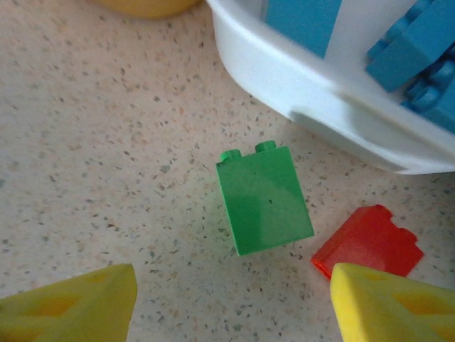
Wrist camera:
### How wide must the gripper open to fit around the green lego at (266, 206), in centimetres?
3.1 centimetres.

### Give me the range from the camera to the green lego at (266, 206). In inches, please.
4.4 inches.

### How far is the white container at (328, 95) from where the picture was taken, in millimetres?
92 millimetres.

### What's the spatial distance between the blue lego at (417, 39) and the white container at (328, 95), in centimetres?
6.7 centimetres.

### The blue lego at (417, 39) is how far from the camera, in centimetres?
12.1 centimetres.

